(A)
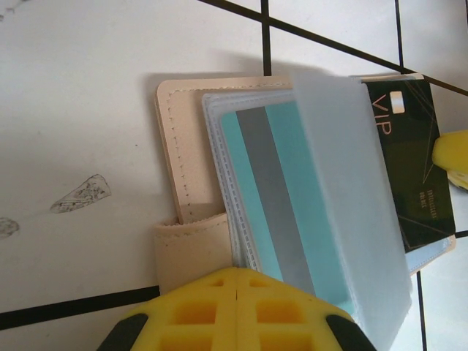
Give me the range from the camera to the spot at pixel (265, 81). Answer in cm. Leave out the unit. 11.2
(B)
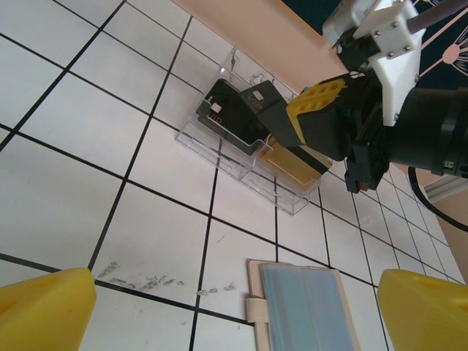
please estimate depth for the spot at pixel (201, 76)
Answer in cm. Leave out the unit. 45.5
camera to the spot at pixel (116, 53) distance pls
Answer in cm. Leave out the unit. 36.8
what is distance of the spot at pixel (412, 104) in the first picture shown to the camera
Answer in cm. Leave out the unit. 14.8
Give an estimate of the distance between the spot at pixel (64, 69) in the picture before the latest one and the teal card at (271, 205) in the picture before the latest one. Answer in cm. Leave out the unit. 7.2
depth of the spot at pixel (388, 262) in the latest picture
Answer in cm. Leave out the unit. 50.9
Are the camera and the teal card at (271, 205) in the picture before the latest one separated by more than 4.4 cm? Yes
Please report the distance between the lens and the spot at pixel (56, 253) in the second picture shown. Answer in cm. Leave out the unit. 21.8
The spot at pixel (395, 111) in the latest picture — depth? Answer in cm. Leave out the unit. 19.1
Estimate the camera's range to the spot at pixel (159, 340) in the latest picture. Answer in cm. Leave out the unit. 23.0
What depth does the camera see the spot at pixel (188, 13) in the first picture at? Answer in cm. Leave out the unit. 9.9
